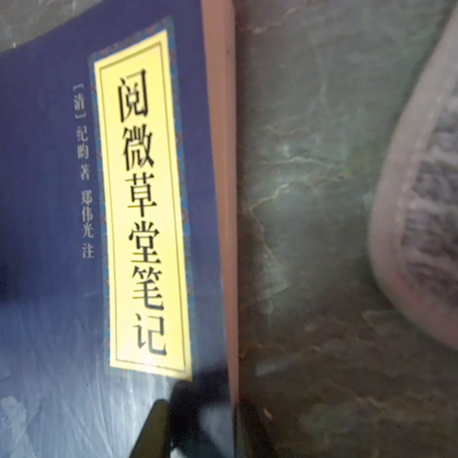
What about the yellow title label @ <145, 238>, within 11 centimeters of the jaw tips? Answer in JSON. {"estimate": true}
